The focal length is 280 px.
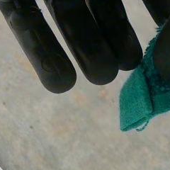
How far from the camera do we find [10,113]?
0.75 m

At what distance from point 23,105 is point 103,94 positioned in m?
0.21

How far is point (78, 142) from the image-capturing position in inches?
28.11

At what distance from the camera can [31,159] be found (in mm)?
735

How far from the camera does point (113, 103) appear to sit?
70.2 cm

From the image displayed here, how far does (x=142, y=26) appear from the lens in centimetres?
70.0

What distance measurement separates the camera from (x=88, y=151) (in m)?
0.71

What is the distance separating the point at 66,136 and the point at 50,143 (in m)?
0.04

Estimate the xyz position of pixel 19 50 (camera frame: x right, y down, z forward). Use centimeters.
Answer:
(-16.5, -9.0, 75.6)

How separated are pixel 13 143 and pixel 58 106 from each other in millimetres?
149

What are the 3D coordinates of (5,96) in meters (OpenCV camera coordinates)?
(-0.199, 0.030, 0.755)

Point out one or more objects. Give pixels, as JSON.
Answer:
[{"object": "towel", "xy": [146, 98]}]

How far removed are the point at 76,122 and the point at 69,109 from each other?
0.125 feet

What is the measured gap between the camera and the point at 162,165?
2.204 ft

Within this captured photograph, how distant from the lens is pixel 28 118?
2.433ft
